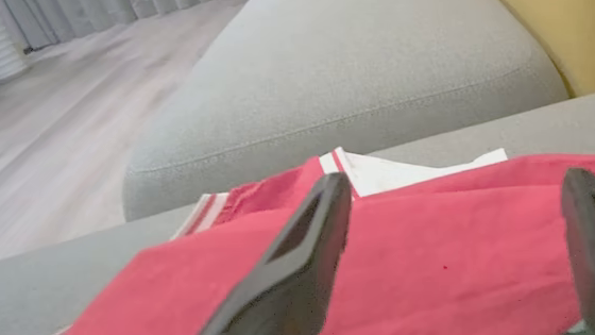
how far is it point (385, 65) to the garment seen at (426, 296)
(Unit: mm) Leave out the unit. 485
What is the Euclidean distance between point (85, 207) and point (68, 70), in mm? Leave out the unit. 1864
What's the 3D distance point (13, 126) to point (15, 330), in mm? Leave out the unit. 2341
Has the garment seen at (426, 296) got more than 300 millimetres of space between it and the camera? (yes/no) No.
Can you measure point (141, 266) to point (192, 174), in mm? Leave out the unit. 415
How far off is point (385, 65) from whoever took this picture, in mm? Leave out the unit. 651
